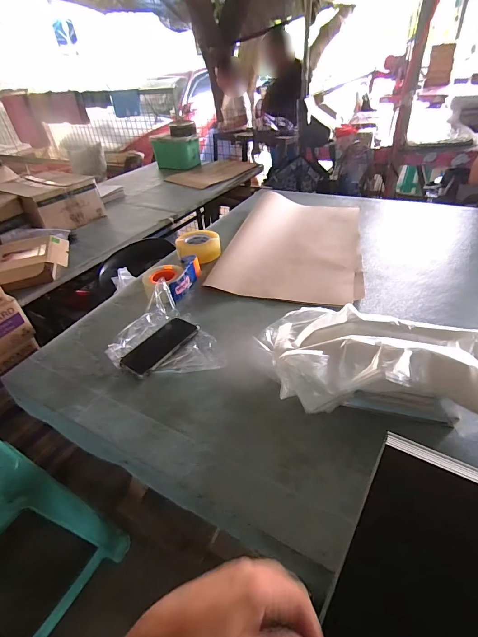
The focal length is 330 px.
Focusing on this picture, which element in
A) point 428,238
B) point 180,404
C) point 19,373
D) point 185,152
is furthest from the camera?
point 185,152

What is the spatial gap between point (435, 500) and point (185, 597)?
0.315 meters

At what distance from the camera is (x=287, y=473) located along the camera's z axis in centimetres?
46.3

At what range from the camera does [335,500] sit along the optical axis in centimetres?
43.0

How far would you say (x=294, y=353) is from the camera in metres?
0.511

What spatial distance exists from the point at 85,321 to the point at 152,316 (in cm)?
19.1

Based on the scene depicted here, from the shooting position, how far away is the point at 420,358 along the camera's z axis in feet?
1.493

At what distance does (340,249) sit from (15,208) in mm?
1515

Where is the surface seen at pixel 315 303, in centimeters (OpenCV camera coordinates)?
(17.7, -3.4, 75.5)

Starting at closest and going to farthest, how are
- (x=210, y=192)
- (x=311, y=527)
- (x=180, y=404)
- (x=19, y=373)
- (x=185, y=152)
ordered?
(x=311, y=527), (x=180, y=404), (x=19, y=373), (x=210, y=192), (x=185, y=152)

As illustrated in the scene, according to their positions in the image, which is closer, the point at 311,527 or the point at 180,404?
the point at 311,527

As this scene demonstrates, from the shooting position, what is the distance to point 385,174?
1976 millimetres

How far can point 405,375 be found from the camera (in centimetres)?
45.4

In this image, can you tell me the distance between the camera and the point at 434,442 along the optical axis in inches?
19.22

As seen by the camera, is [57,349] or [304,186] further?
[304,186]

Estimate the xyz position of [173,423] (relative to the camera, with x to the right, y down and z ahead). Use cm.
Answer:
(-10.6, 17.0, 53.3)

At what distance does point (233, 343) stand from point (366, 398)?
280 millimetres

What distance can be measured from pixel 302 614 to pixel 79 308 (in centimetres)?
155.0

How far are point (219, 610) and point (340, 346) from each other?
0.357 metres

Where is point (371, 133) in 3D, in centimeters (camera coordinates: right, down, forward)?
(80.5, -112.9, 199.1)

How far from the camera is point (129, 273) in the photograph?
125.2cm

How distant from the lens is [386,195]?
2026 mm
